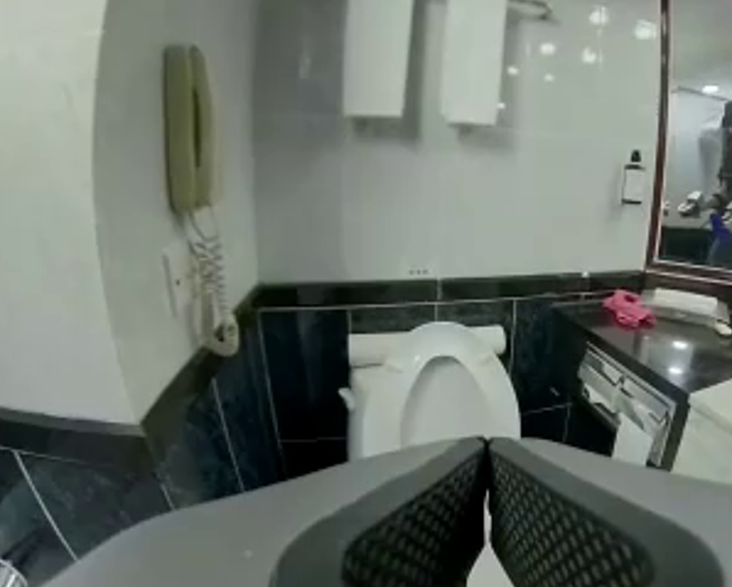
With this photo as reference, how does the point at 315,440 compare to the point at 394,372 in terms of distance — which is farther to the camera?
the point at 315,440

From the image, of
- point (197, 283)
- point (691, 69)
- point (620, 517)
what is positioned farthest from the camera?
point (691, 69)

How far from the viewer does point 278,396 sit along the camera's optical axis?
1055 mm

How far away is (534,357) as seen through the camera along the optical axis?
1.048m

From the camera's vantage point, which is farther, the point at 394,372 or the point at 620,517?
the point at 394,372

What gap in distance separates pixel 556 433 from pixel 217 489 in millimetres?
1050

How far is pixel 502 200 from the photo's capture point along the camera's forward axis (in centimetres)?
90.4

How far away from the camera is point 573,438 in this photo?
45.54 inches

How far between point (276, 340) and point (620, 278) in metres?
1.029

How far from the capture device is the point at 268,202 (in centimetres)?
90.2

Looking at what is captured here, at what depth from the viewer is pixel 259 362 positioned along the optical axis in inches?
38.15

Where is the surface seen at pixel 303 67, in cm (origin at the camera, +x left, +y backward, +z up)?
(17.2, -80.6, 51.6)

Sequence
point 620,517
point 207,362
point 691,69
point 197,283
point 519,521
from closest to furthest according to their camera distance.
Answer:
point 620,517
point 519,521
point 197,283
point 207,362
point 691,69

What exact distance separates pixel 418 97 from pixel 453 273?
461 mm

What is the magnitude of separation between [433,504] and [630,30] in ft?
4.225

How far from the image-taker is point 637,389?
0.645m

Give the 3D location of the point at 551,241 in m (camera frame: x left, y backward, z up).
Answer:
(-0.511, -0.940, 0.141)

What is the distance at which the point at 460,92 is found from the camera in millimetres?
743

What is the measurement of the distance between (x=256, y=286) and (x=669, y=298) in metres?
1.127

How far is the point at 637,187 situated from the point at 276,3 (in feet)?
3.529

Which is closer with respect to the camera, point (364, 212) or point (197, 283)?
point (197, 283)

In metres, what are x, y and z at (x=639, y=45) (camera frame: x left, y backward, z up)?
(-0.772, -0.756, 0.755)

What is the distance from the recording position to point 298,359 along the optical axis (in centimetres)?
102.3
